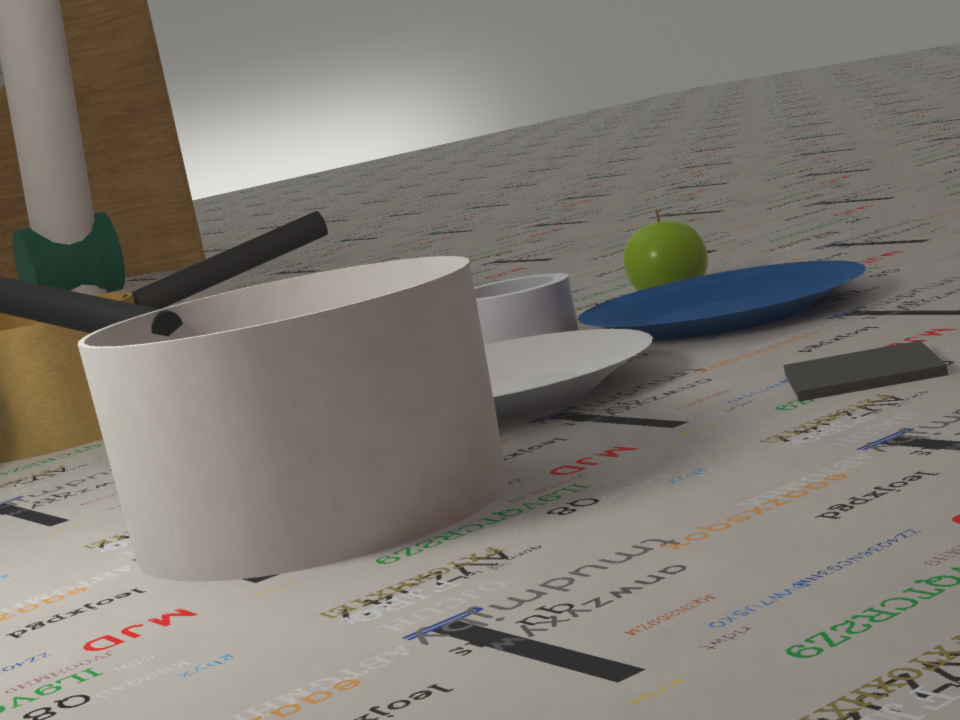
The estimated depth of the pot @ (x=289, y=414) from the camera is 763 mm.
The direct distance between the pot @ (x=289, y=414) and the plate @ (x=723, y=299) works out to 597 mm.
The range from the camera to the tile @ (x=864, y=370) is 931 mm.
